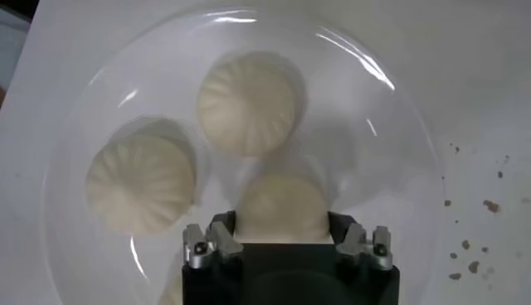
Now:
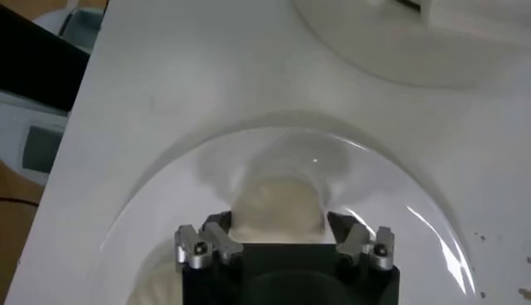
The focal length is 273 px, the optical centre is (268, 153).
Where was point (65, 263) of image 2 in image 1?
[36, 136]
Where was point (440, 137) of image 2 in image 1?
[431, 45]
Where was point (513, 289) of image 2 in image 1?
[479, 201]
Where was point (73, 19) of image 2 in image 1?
out of view
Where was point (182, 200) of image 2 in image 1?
[153, 78]
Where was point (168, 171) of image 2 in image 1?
[140, 46]
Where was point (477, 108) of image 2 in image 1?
[476, 17]
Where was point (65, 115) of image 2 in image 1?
hidden
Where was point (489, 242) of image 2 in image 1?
[463, 154]
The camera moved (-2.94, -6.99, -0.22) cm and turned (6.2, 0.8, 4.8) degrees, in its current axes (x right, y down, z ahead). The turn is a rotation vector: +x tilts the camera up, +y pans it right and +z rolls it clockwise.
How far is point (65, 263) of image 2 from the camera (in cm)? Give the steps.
Match in image 1: (36, 136)
Lens distortion: small
Corrected for the turn = (36, 136) rotated by (-6.2, -0.8, -4.8) degrees = (29, 185)
Parallax in y = 185 - 263 = -78 px
Pixels from centre = 185 - 153 = 32 px
Depth = (focal length * move down - pixels from centre * move ahead) / parallax = (273 * (-6.99) - 32 * (-0.22)) / (-78) = (-1908.27 - (-7.04)) / (-78) = -1901.23 / (-78) = 24.4 cm
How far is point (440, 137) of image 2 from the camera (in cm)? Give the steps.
Match in image 1: (431, 45)
Lens distortion: small
Corrected for the turn = (431, 45) rotated by (-6.2, -0.8, -4.8) degrees = (412, 66)
Parallax in y = 66 - 137 = -71 px
Pixels from centre = 66 - 153 = -87 px
Depth = (focal length * move down - pixels from centre * move ahead) / parallax = (273 * (-6.99) - (-87) * (-0.22)) / (-71) = (-1908.27 - 19.14) / (-71) = -1927.41 / (-71) = 27.1 cm
